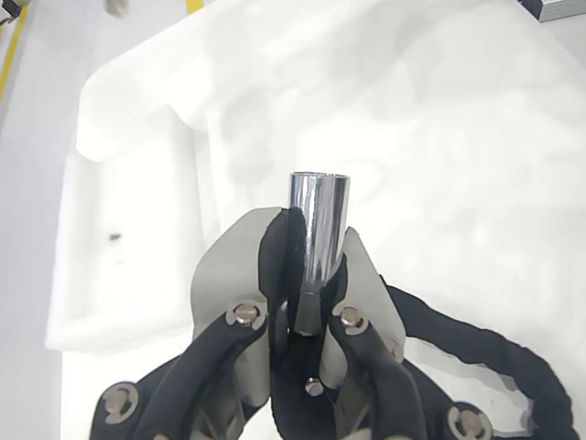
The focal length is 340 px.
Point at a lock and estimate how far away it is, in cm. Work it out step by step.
Location: (318, 225)
Endpoints: (310, 335), (320, 173)
Size in pixels = sqrt((320 - 310)^2 + (335 - 173)^2) = 162 px
Actual size ≈ 4.9 cm
Distance from the camera = focal length * actual size / size in pixels = 340 * 4.9 / 162 = 10.3 cm
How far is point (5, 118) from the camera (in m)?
2.119
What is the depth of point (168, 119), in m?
0.405
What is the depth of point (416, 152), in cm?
31.9
